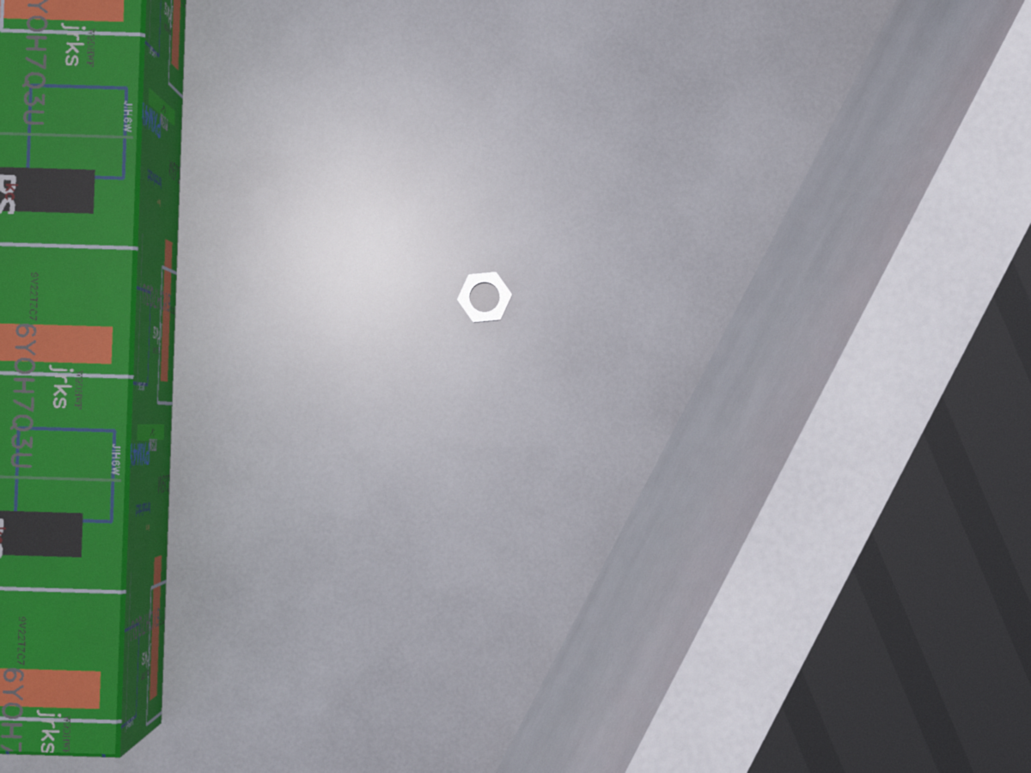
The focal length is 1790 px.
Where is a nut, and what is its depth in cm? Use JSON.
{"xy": [478, 281], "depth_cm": 36.7}
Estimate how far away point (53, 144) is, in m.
0.333
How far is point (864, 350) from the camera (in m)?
0.204
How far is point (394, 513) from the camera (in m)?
0.371
